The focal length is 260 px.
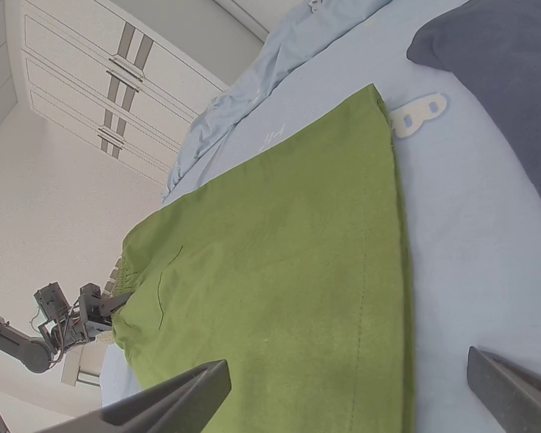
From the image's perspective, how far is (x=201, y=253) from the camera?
26.2 cm

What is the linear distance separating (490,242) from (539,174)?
0.117 feet

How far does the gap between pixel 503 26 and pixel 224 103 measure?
70.6cm

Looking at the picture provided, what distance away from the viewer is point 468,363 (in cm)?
5.9

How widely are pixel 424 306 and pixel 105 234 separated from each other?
3.24 meters

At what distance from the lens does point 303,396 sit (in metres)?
0.10

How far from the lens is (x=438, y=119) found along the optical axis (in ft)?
0.42

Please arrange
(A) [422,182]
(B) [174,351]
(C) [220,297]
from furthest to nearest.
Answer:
1. (B) [174,351]
2. (C) [220,297]
3. (A) [422,182]

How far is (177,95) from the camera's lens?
1.44m

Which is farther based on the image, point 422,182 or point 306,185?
point 306,185

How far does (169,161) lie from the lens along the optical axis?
211.6 cm

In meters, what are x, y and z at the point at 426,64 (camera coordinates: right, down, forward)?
(0.111, -0.120, 0.156)

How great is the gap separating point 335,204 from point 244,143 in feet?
1.19

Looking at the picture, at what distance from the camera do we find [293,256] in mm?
156

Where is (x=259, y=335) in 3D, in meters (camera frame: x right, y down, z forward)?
(-0.008, 0.066, 0.138)

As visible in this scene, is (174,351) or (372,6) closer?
(174,351)

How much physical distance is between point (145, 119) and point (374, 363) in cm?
199.6

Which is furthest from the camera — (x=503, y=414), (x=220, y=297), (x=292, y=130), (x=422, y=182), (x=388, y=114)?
(x=292, y=130)

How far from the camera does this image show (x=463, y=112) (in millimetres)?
113

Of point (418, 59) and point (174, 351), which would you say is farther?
point (174, 351)

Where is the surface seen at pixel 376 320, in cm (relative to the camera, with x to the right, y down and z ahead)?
(4.1, 4.2, 9.2)

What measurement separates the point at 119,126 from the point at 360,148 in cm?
219.0

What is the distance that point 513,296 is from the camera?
59mm
